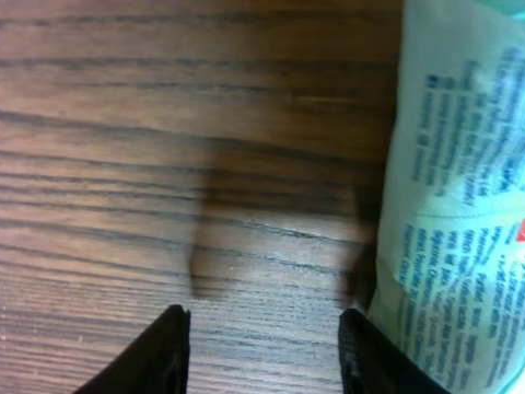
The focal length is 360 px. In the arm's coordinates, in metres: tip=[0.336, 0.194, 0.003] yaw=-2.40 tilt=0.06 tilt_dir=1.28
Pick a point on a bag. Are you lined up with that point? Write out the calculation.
Bag: pixel (499, 304)
Going straight down, the gripper lands at: (274, 300)
Error right in the picture ~ 0.043 m
Error up in the picture ~ 0.025 m
Picture right, in the arm's axes = (cos(yaw), sin(yaw)) = (cos(-2.40), sin(-2.40)) = (-0.737, -0.675)
Picture up, in the arm's axes = (-sin(yaw), cos(yaw)) = (0.675, -0.737)
Move = error right * picture right + error up * picture up = 0.043 * (-0.737, -0.675) + 0.025 * (0.675, -0.737) = (-0.015, -0.047) m
Target = tip + move = (0.336, 0.194) + (-0.015, -0.047) = (0.321, 0.147) m
Length of the move = sqrt((-0.015)**2 + (-0.047)**2) = 0.049 m
Lined up (within 0.02 m)? 0.049 >= 0.02, so no
